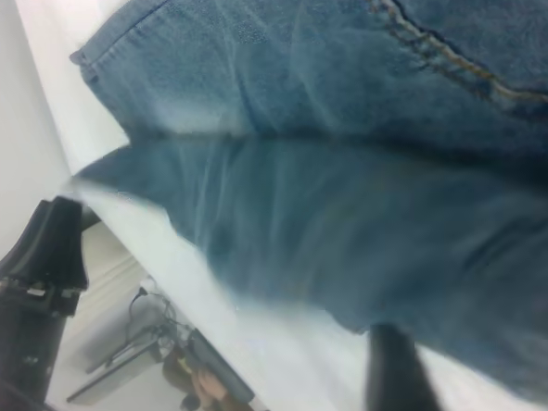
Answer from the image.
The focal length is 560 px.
Between the spot at (x=317, y=33) and the spot at (x=138, y=363), the object deeper in the scene is the spot at (x=138, y=363).
Between the spot at (x=154, y=318) and the spot at (x=322, y=13), the object deeper in the scene is the spot at (x=154, y=318).
Between the spot at (x=35, y=114) and the spot at (x=197, y=374), the object deeper in the scene is the spot at (x=197, y=374).
From the viewpoint of this photo, the spot at (x=56, y=153) is 905 millimetres away.
Taking depth into account, the spot at (x=197, y=374) and the spot at (x=317, y=33) are 2391 millimetres apart.
